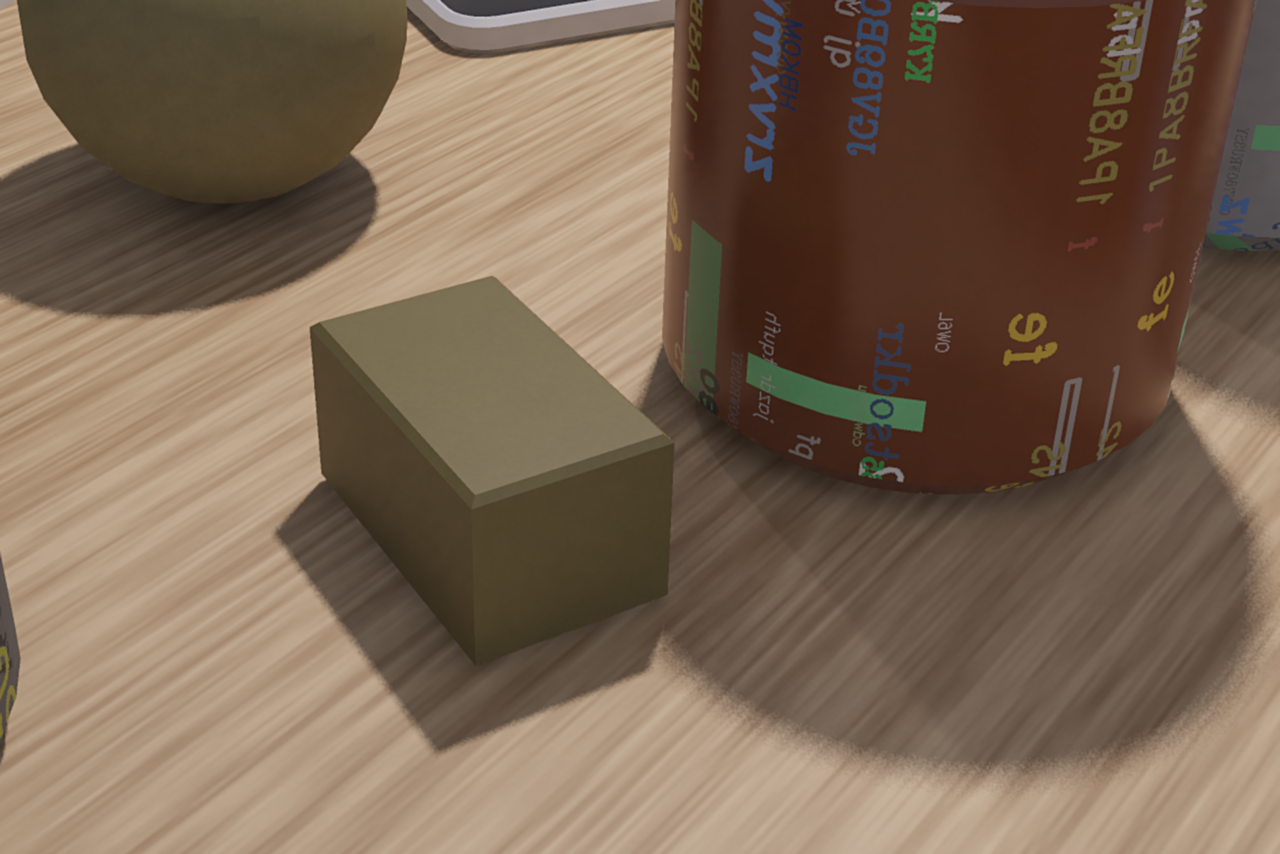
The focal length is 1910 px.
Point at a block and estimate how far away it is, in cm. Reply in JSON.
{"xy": [492, 465], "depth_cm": 23.5}
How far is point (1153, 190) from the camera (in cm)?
25.3
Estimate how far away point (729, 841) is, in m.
0.221
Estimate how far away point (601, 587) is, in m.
0.248
